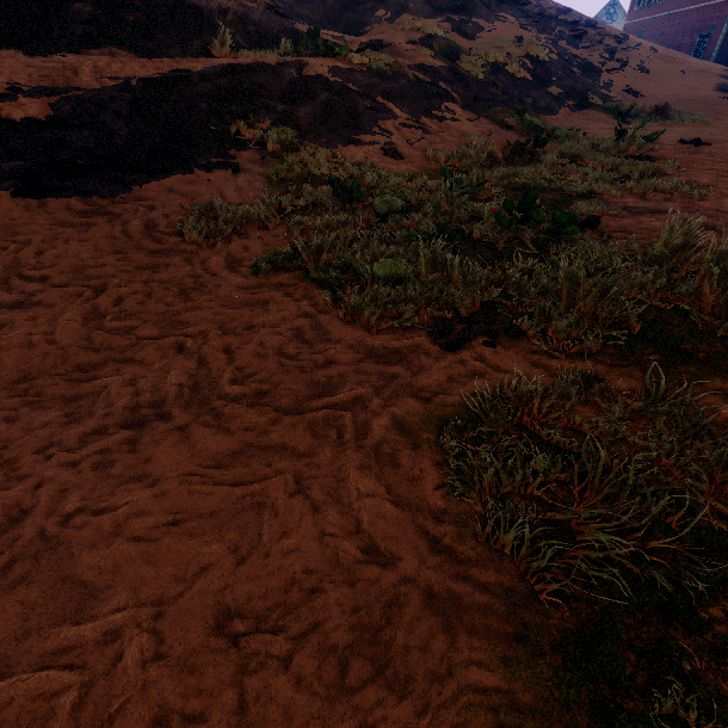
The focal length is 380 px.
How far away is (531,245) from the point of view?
3.82 metres

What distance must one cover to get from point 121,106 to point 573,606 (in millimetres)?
7481

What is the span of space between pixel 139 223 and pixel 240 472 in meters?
3.97

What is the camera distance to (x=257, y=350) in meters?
2.61

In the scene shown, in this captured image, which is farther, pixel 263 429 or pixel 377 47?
pixel 377 47

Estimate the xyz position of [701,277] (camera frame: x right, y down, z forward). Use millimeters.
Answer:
(2538, -647, 2877)

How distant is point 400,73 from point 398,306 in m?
9.36

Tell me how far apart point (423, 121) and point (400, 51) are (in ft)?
15.0

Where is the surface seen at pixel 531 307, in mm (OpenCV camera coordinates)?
(1251, -419, 2852)

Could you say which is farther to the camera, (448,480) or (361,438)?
(361,438)

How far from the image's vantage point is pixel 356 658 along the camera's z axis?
47.2 inches

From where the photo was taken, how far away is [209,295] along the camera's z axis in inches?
132

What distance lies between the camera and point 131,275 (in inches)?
143

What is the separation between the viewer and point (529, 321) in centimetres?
267

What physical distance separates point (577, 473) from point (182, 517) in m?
1.69

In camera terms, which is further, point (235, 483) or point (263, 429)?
point (263, 429)

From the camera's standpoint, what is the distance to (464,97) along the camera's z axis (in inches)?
408

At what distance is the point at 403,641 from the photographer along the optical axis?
123cm

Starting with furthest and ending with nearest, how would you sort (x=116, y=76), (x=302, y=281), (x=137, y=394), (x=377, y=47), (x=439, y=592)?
(x=377, y=47) → (x=116, y=76) → (x=302, y=281) → (x=137, y=394) → (x=439, y=592)

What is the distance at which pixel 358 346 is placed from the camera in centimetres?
261

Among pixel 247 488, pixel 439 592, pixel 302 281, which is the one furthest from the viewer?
pixel 302 281

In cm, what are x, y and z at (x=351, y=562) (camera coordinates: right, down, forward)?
(-5, 76, 145)

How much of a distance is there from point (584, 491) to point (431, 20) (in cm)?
1939
